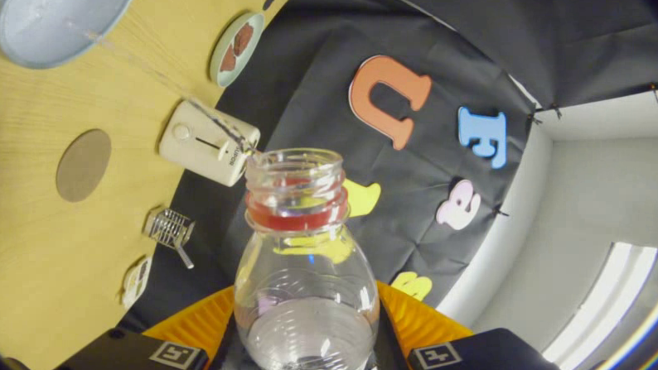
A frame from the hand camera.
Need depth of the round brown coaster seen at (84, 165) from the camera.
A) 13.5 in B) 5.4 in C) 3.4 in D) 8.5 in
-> D)
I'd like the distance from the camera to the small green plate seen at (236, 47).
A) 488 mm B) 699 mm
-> A)
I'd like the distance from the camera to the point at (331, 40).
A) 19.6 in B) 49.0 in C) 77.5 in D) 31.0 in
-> D)
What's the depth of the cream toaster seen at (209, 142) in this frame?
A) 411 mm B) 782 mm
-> A)
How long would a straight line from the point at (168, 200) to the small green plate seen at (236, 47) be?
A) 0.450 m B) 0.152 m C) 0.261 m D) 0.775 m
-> A)
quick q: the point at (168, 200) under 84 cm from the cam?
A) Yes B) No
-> A)
